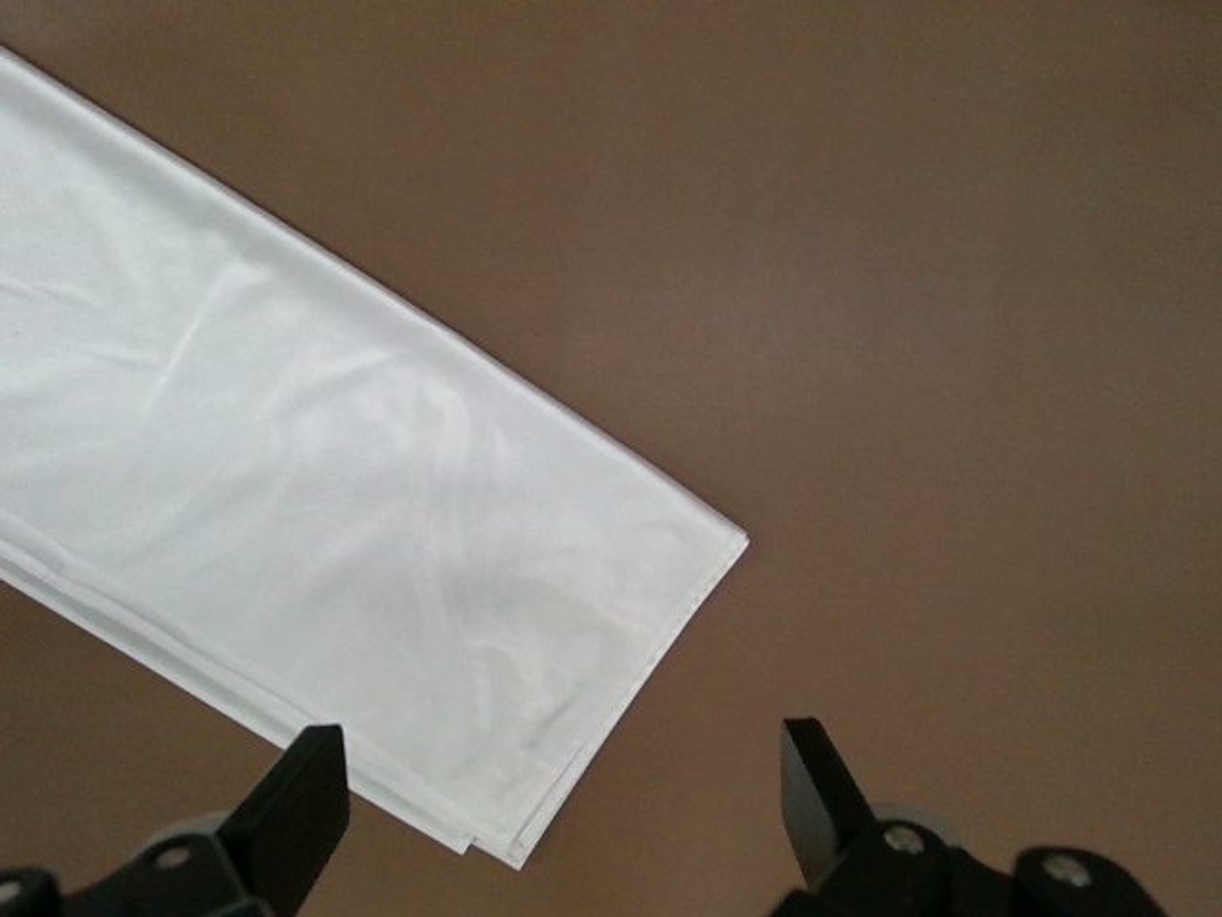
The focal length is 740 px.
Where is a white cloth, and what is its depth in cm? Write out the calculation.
Location: (273, 482)
Edges: (145, 662), (380, 287)
Size in pixels = √((380 - 145)² + (662 - 287)²) = 443 px
True size ≈ 35.3 cm
Depth = focal length × true size / size in pixels = 740 × 35.3 / 443 = 59.0 cm
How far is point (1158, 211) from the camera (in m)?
0.560
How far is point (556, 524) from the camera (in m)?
0.576
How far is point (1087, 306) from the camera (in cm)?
56.7
